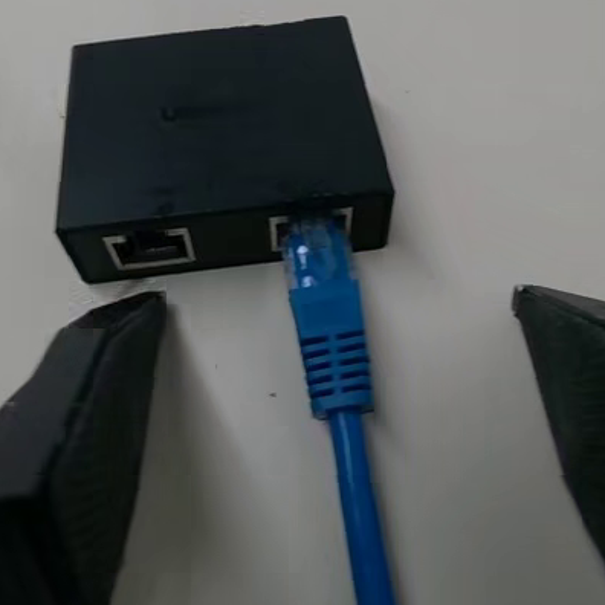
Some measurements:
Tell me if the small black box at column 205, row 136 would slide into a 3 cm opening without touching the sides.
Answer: no
